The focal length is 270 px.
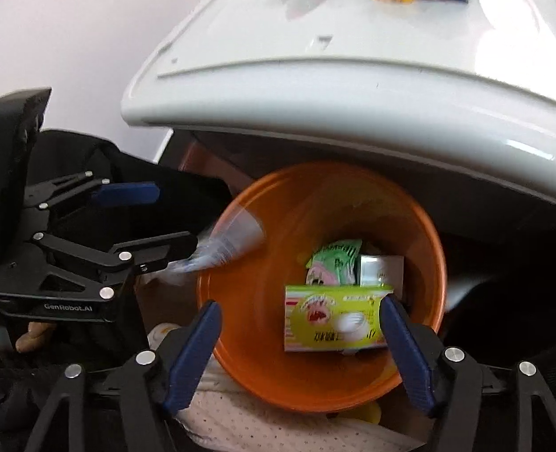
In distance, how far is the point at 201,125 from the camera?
0.836 ft

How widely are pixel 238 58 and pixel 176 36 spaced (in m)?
0.227

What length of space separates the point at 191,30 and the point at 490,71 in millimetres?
426

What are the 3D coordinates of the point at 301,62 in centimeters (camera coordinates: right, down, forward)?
(1.9, -14.6, 21.2)

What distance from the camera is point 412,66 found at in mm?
164

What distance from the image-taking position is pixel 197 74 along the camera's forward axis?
0.275 metres

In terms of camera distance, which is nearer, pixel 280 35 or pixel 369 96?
pixel 369 96

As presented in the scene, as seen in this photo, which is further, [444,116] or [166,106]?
[166,106]

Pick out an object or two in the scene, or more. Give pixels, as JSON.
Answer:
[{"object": "green box", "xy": [335, 317]}]

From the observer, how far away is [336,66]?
7.62 inches

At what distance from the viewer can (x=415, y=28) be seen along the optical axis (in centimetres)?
17.3

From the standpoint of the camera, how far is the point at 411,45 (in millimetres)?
170

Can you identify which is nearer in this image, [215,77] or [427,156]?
[427,156]

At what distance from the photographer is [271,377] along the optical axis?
0.253 m

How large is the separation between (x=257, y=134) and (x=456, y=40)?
20.0cm

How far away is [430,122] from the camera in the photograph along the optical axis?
0.480 ft

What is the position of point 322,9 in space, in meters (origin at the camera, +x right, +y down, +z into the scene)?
(0.044, -0.244, 0.232)

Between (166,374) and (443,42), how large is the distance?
0.906ft
